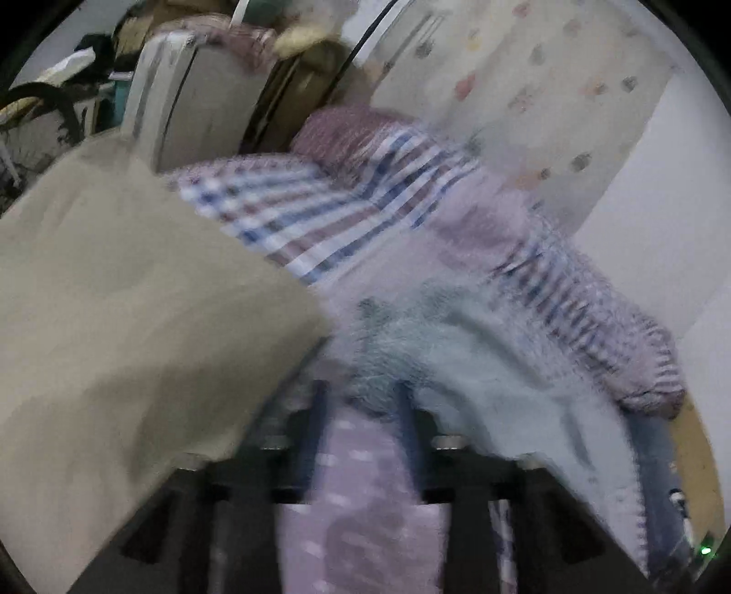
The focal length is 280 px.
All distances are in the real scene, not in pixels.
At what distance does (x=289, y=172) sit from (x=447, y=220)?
1.200ft

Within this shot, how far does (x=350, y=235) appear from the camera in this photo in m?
0.440

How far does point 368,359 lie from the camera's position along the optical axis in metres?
0.271

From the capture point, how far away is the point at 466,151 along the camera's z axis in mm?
936

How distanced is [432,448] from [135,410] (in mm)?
108

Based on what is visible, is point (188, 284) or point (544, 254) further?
point (544, 254)

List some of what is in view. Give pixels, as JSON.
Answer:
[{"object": "large beige cloth", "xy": [114, 297]}, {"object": "pale garment", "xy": [457, 338]}]

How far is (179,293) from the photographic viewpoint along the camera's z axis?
0.115 meters

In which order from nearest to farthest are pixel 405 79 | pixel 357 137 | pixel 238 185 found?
pixel 238 185
pixel 357 137
pixel 405 79

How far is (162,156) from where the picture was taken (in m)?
0.558

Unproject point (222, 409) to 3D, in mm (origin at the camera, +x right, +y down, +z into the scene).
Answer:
(-59, 40, 107)

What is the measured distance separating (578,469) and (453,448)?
481 mm

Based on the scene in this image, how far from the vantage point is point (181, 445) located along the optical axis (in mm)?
91

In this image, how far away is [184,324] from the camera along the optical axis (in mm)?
106

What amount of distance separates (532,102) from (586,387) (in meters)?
1.047

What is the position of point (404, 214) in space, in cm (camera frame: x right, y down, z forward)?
(10.3, -23.8, 63.0)

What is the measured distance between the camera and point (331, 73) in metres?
0.778

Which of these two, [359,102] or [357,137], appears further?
[359,102]
